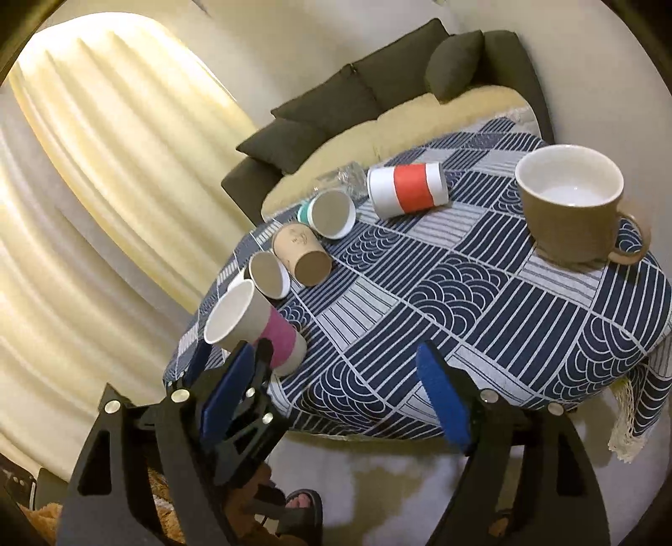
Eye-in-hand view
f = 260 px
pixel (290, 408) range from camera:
23 cm
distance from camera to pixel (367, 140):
85 cm
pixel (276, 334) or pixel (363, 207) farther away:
pixel (363, 207)
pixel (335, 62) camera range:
104 cm
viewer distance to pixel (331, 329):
27 cm
